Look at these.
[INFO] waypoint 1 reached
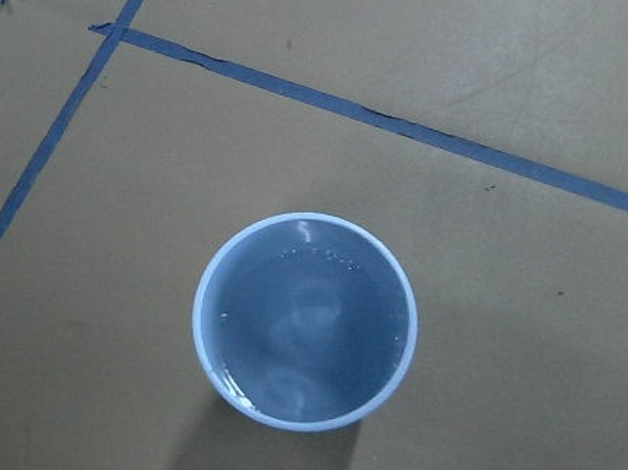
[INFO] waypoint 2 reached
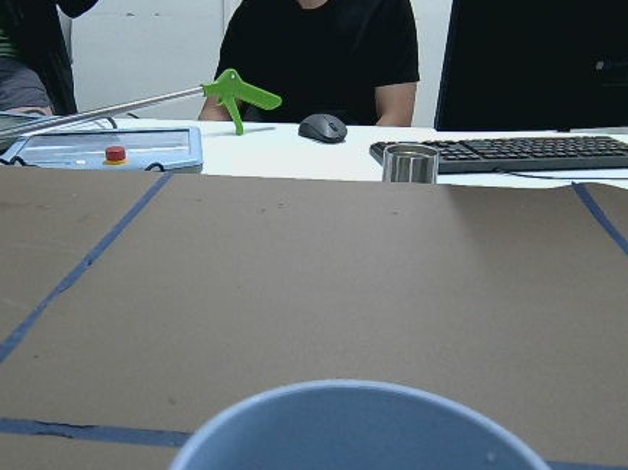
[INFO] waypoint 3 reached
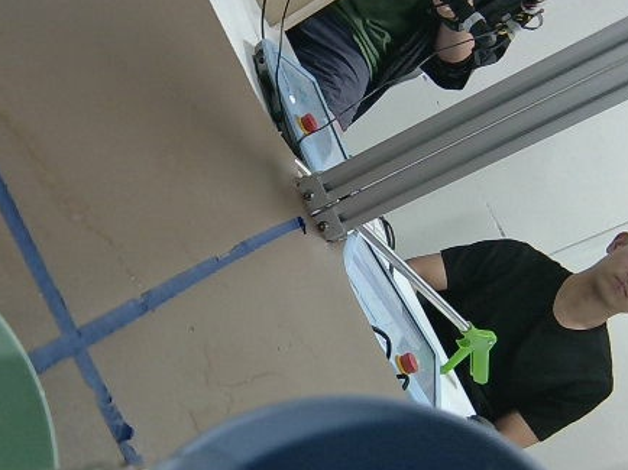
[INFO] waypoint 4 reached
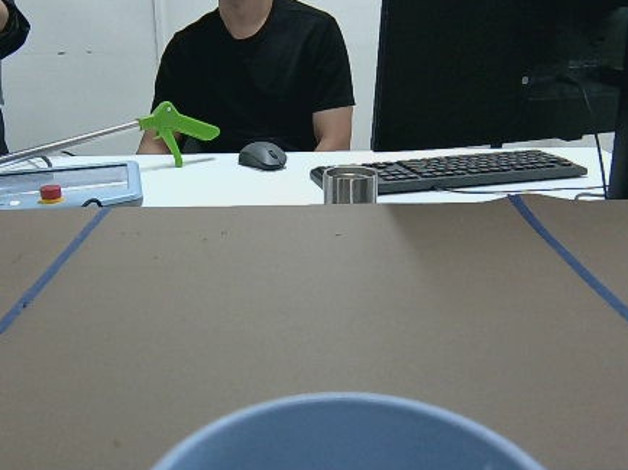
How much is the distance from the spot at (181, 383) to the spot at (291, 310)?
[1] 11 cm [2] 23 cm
1
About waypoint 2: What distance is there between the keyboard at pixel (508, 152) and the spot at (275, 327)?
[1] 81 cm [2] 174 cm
1
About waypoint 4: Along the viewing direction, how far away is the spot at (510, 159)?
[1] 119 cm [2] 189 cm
1
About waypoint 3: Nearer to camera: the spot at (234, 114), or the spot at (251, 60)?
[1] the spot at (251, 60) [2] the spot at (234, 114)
2
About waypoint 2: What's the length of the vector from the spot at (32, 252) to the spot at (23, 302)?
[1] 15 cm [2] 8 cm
2
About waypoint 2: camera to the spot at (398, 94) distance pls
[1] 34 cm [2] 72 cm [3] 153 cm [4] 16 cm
3
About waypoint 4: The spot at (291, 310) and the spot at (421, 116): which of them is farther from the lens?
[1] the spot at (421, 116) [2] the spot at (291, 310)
1
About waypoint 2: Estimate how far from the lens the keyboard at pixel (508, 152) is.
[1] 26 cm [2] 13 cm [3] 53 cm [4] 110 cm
4
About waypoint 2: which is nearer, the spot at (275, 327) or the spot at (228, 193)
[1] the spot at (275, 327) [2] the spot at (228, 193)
1
